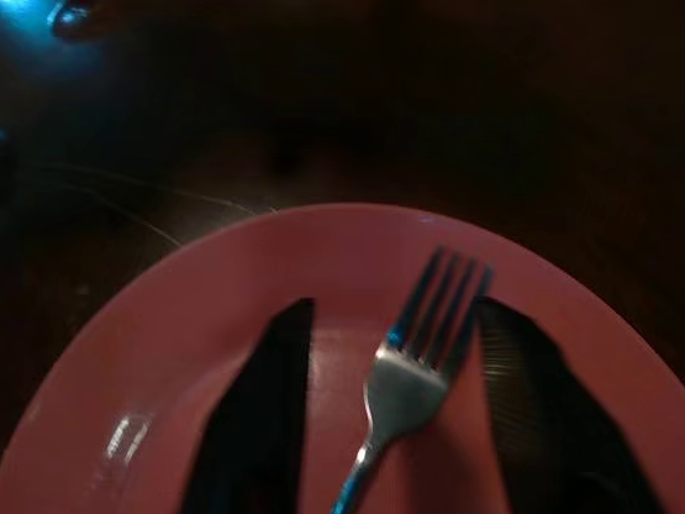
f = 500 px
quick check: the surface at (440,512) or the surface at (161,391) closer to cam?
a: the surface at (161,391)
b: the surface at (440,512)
b
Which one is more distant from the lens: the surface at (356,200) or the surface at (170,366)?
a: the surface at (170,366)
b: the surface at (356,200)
b
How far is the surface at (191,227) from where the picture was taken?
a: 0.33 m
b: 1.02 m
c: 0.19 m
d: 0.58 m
c
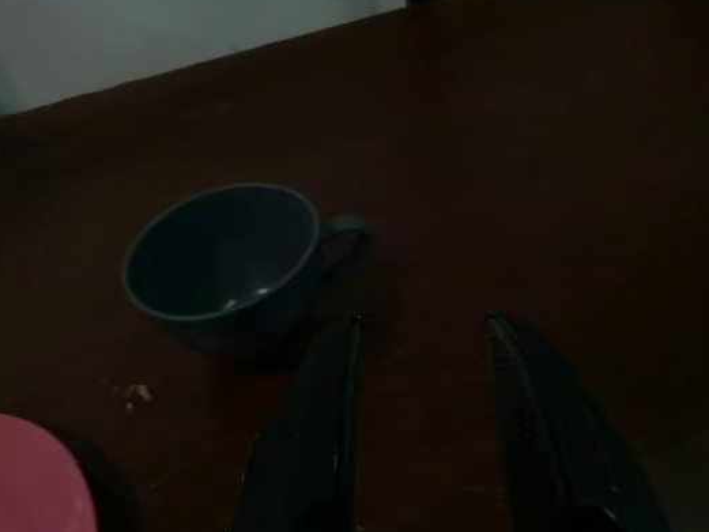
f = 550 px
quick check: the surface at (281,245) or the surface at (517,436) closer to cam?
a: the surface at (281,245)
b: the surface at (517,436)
b
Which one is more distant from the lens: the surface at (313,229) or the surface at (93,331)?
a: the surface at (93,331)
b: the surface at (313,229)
a
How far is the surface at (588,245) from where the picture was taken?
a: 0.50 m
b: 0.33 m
b
